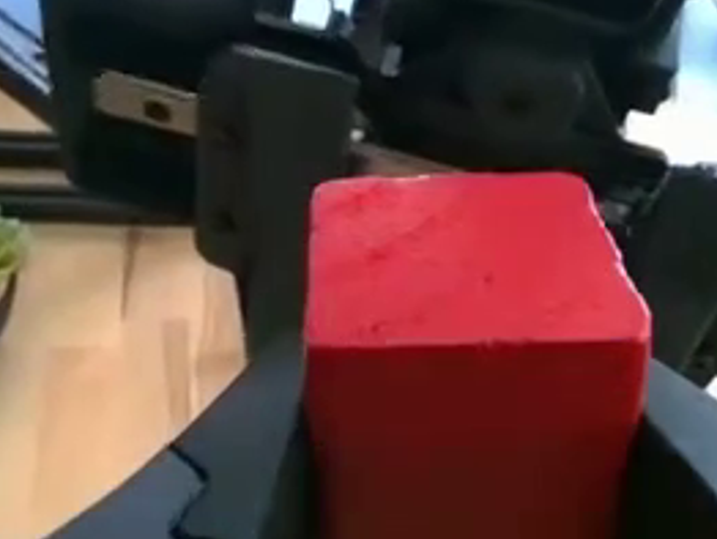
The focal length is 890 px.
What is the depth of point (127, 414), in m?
0.55
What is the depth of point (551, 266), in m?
0.08
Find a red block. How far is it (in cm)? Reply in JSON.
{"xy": [480, 326], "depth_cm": 7.4}
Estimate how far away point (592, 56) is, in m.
0.18
